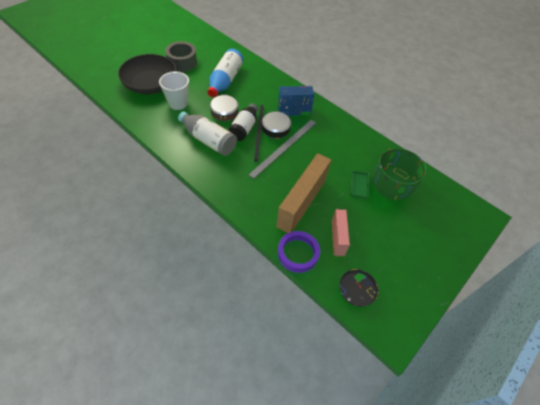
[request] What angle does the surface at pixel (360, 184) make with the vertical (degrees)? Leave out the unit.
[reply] 90
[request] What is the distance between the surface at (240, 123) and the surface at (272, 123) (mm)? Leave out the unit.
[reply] 96
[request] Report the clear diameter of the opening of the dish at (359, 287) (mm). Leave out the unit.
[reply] 86
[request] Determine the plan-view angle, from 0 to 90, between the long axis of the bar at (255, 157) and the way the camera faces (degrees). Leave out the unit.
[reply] 1
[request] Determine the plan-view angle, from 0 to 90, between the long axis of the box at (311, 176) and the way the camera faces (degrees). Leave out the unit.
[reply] 26
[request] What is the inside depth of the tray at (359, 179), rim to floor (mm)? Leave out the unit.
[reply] 8
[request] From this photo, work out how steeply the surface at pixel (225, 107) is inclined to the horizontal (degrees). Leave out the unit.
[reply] 1
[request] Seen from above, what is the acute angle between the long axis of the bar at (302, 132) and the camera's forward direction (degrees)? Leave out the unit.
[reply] 35
